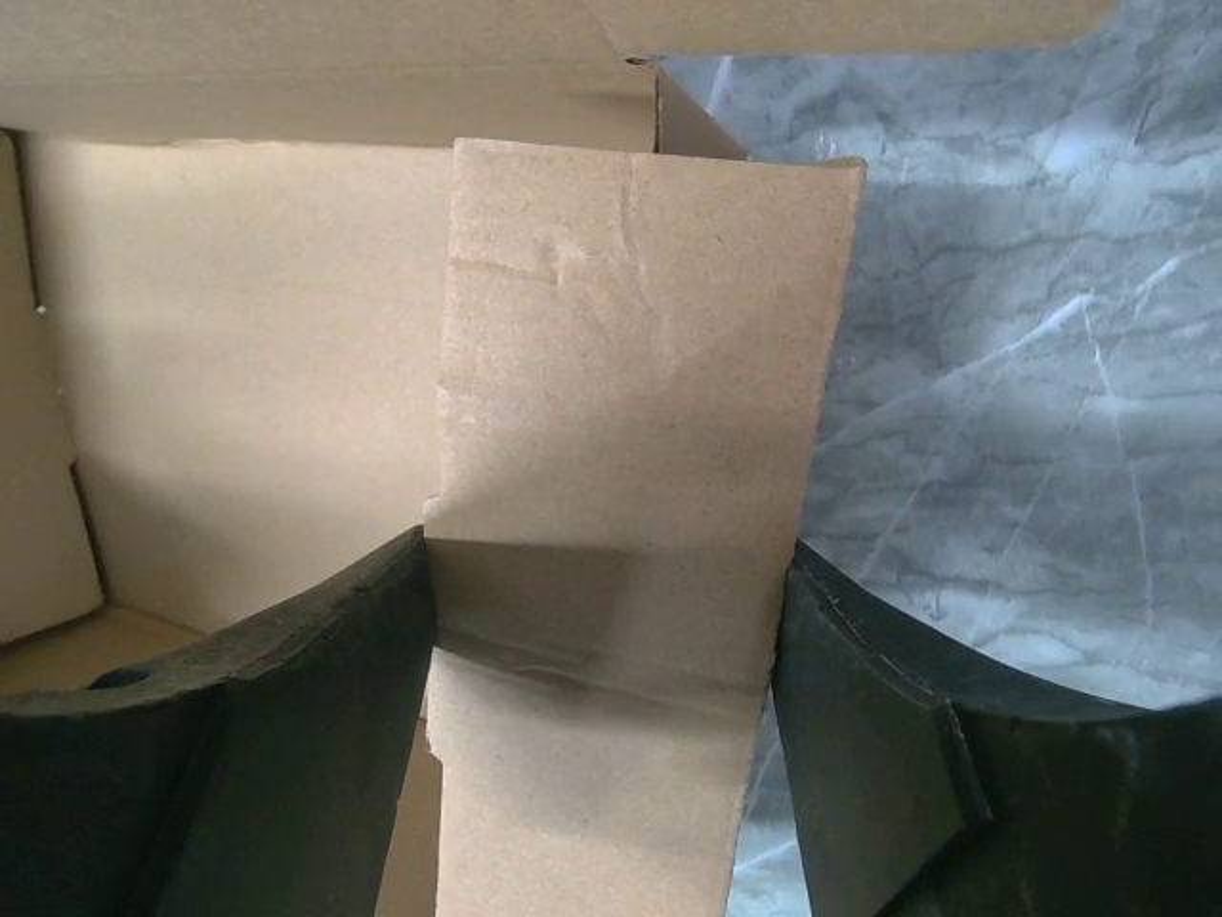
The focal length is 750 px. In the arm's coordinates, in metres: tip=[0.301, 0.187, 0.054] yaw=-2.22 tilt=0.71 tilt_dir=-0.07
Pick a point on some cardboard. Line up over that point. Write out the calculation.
Cardboard: at (634, 371)
Spot straight below the gripper: (598, 547)
Offset right in the picture: about 0.015 m
Offset up in the picture: about 0.039 m
Picture right, in the arm's axes = (cos(yaw), sin(yaw)) = (cos(-2.22), sin(-2.22)) = (-0.605, -0.797)
Picture up, in the arm's axes = (-sin(yaw), cos(yaw)) = (0.797, -0.605)
Move = offset right * picture right + offset up * picture up = 0.015 * (-0.605, -0.797) + 0.039 * (0.797, -0.605) = (0.022, -0.036) m
Target = tip + move = (0.301, 0.187) + (0.022, -0.036) = (0.323, 0.151) m
Distance to move = sqrt(0.022^2 + (-0.036)^2) = 0.042 m
Already lined up (within 0.02 m)? 0.042 >= 0.02, so no
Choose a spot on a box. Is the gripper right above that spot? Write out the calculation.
Box: at (249, 218)
Spot straight below the gripper: (598, 547)
Offset right in the picture: about -0.137 m
Offset up in the picture: about 0.064 m
Picture right, in the arm's axes = (cos(yaw), sin(yaw)) = (cos(-2.22), sin(-2.22)) = (-0.605, -0.797)
Picture up, in the arm's axes = (-sin(yaw), cos(yaw)) = (0.797, -0.605)
Move = offset right * picture right + offset up * picture up = -0.137 * (-0.605, -0.797) + 0.064 * (0.797, -0.605) = (0.134, 0.070) m
Target = tip + move = (0.301, 0.187) + (0.134, 0.070) = (0.435, 0.257) m
Distance to move = sqrt(0.134^2 + 0.070^2) = 0.151 m
Lined up (within 0.02 m)? 0.151 >= 0.02, so no
